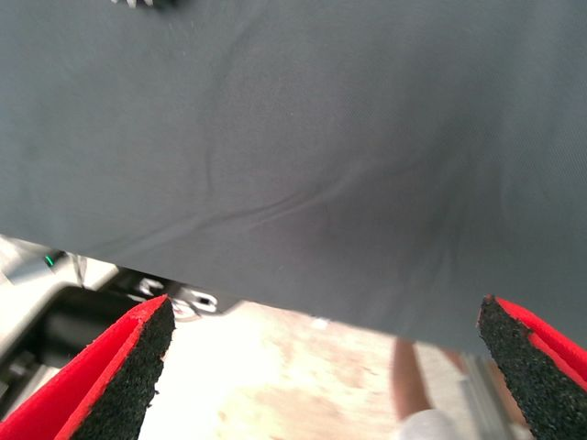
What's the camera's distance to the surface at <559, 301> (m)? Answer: roughly 0.25 metres
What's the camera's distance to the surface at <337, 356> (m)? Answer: roughly 1.60 metres
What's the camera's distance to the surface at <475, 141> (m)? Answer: roughly 0.20 metres
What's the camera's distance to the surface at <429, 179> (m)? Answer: roughly 0.21 metres
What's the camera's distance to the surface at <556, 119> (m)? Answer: roughly 0.19 metres
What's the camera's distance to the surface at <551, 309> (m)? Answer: roughly 0.25 metres
